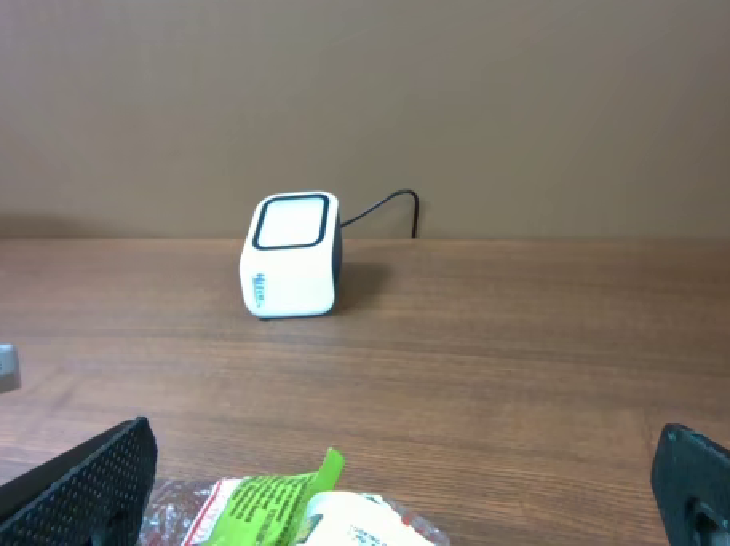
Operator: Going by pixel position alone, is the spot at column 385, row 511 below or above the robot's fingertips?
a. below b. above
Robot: a
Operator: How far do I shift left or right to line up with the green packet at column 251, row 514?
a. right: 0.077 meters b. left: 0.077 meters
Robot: b
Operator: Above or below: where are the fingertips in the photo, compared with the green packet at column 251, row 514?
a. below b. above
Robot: b
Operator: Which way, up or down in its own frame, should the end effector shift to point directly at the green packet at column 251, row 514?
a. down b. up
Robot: a
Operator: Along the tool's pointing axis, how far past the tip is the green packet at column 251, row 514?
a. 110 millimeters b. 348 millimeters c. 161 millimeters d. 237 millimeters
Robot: a
